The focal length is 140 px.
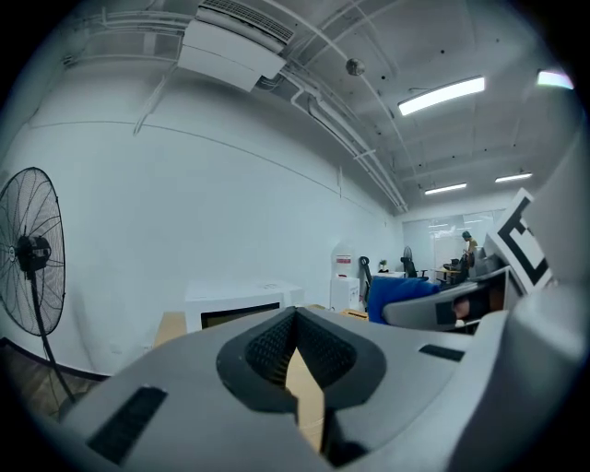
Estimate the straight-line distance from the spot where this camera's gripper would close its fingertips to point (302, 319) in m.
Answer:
0.018

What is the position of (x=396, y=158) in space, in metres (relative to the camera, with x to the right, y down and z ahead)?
(2.601, -2.030, 2.828)

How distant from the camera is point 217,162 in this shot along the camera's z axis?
1073 mm

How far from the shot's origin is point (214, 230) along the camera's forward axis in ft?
3.351

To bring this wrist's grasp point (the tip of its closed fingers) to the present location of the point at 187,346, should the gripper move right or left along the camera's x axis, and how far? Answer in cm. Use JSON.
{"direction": "left", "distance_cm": 6.0}

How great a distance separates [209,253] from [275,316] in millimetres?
1101

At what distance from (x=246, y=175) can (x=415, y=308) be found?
1.449 m

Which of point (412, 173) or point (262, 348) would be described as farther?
point (412, 173)

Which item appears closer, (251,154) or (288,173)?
(251,154)

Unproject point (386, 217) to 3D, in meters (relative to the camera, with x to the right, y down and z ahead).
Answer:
(2.678, -0.588, 3.648)

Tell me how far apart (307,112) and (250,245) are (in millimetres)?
1673

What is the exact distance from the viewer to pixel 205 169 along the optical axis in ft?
3.305

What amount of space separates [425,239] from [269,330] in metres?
5.312

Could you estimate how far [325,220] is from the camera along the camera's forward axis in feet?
6.167

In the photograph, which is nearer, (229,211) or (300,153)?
(229,211)

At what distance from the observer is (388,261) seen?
3412mm

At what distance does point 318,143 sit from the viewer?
6.721ft

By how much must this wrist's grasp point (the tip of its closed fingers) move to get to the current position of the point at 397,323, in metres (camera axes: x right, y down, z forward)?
(0.097, 0.035, 0.001)

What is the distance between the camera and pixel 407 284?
0.125 meters

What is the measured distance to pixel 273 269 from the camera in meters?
1.312

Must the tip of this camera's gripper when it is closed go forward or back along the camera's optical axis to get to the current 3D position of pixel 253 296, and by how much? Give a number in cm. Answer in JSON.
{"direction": "forward", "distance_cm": 33.2}

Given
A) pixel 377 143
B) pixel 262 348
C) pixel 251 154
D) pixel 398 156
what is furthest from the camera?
pixel 398 156

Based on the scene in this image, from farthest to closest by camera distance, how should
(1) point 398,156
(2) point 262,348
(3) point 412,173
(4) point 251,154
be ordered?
(3) point 412,173 > (1) point 398,156 > (4) point 251,154 > (2) point 262,348

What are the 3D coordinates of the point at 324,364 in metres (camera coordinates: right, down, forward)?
(0.018, 0.081, 0.069)

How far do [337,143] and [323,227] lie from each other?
1.928 m

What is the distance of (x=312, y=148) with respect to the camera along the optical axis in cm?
193.8

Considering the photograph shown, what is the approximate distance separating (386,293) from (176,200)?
1.288 metres
